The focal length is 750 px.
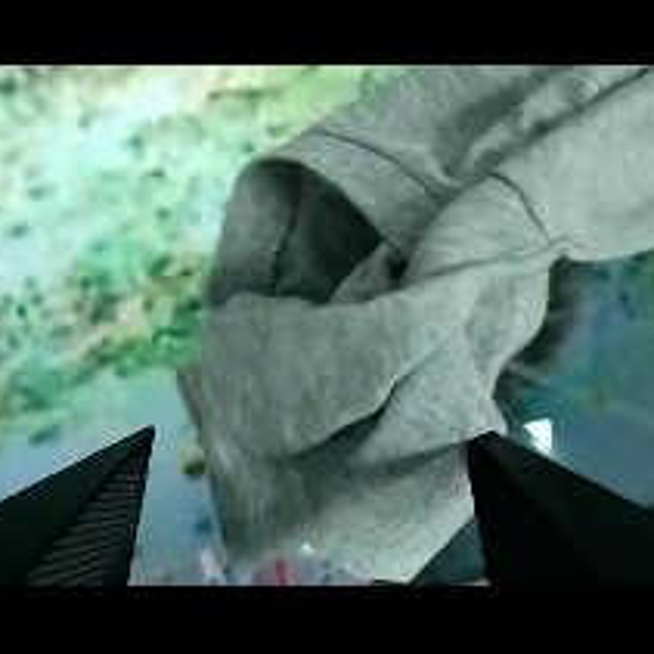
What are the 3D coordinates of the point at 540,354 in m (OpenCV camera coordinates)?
(0.089, 0.012, 0.313)

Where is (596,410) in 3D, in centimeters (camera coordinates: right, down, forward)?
(12.1, 3.8, 33.7)

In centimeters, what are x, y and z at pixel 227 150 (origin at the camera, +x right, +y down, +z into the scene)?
(-3.1, -5.5, 23.2)

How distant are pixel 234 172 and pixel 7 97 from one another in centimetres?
6.9

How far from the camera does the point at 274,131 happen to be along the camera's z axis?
234 millimetres

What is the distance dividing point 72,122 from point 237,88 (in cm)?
5.0

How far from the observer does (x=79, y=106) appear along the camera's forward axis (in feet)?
0.71

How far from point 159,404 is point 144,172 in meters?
0.08

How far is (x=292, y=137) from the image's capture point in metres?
0.24

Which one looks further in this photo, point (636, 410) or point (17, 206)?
point (636, 410)

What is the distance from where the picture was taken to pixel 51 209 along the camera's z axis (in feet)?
0.73

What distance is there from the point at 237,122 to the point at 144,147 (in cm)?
2.9

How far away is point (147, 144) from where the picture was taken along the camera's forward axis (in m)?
0.23

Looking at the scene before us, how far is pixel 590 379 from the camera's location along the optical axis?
327 mm

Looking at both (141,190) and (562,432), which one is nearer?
(141,190)

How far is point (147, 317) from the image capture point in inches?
9.71

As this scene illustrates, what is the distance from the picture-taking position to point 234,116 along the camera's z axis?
229 millimetres

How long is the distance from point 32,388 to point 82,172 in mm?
75

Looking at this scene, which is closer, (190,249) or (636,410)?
(190,249)

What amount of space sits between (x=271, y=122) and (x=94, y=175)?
0.06 meters

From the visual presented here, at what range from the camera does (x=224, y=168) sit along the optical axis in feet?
0.77
